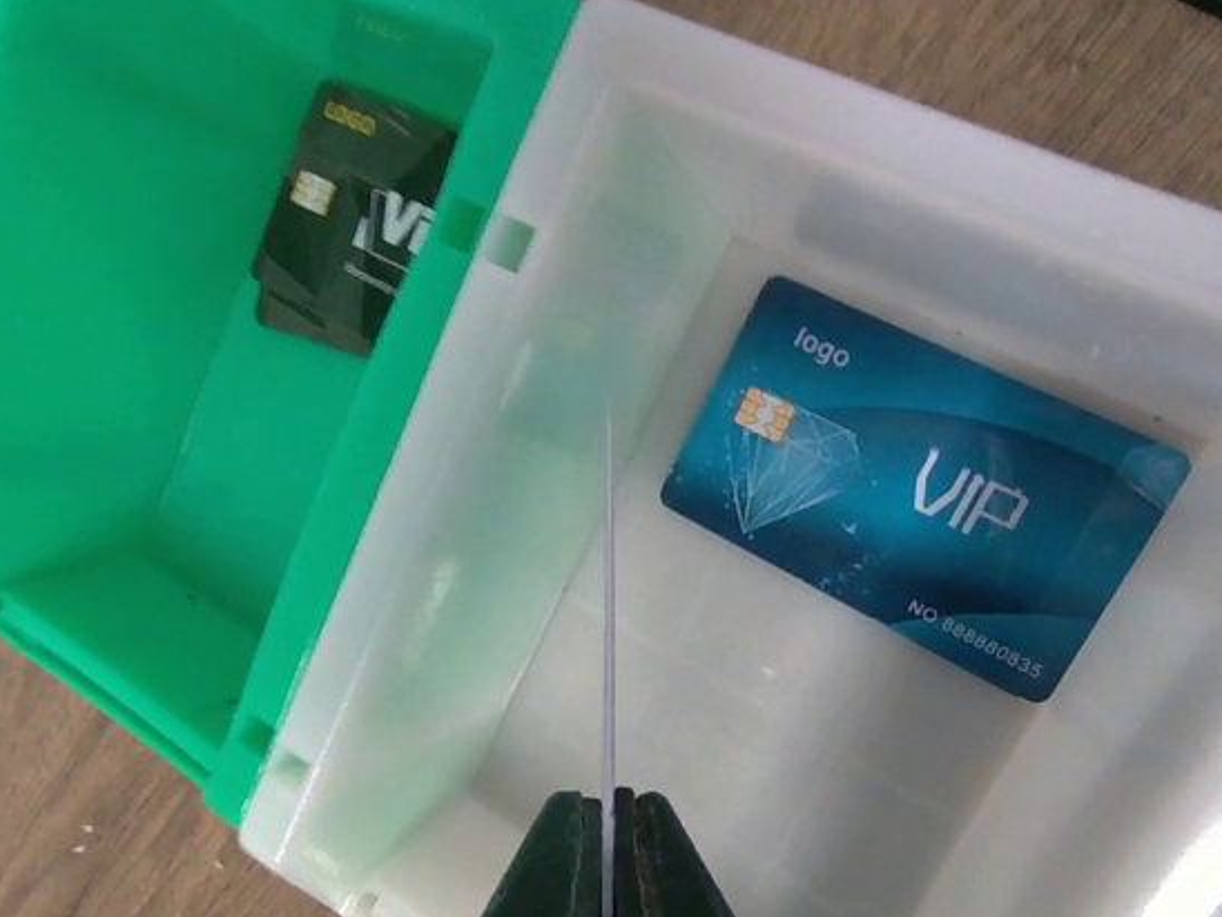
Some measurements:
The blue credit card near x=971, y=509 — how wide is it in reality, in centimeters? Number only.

5.4

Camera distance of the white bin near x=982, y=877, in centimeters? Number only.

15.4

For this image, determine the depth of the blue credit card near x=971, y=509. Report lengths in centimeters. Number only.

16.9

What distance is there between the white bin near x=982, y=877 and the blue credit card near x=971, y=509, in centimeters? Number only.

6.8

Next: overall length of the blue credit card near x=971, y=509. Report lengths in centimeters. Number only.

8.6

